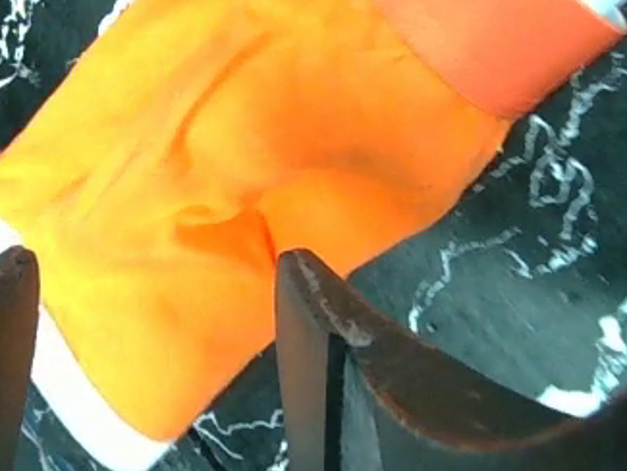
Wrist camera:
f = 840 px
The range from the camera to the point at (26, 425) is 32.1 centimetres.
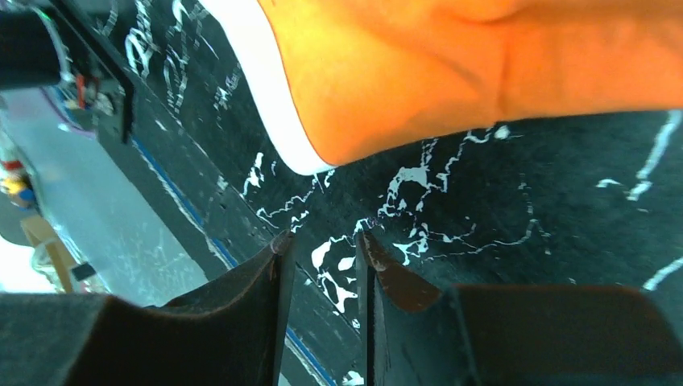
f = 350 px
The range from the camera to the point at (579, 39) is 8.8 centimetres.
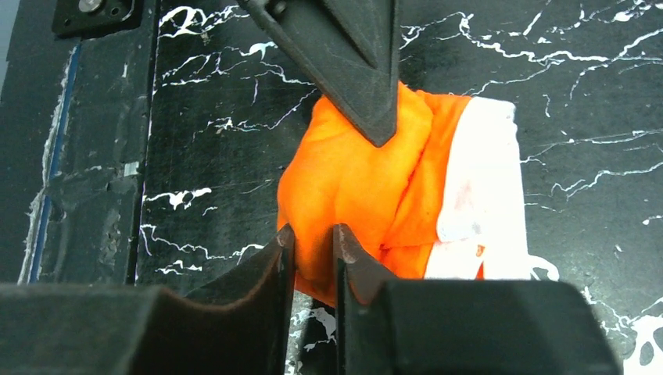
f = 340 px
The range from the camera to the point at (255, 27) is 22.6 centimetres.
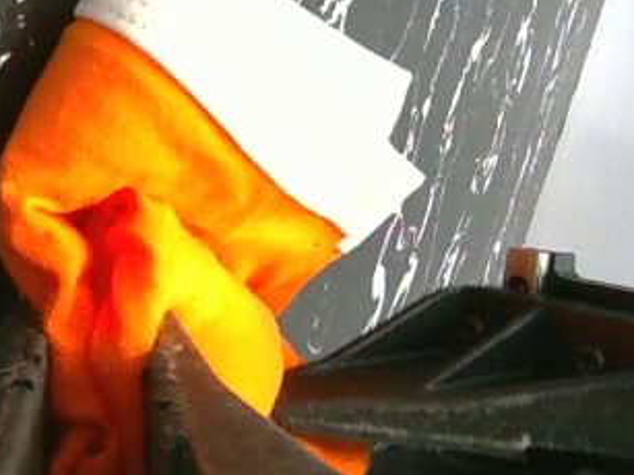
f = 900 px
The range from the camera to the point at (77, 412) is 12.0 centimetres.
